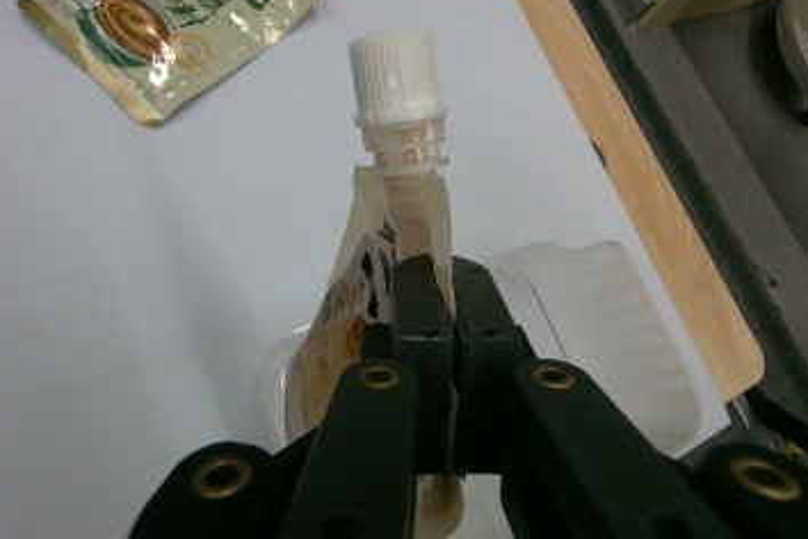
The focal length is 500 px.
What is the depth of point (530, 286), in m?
0.383
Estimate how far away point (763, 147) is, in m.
1.440
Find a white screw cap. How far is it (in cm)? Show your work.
Position in the image: (391, 53)
Edges: (392, 30), (402, 123)
Size in pixels = sqrt((402 - 392)^2 + (123 - 30)^2) = 94 px
Actual size ≈ 1.7 cm
Distance = focal length * actual size / size in pixels = 500 * 1.7 / 94 = 9.0 cm
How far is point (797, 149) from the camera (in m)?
1.479
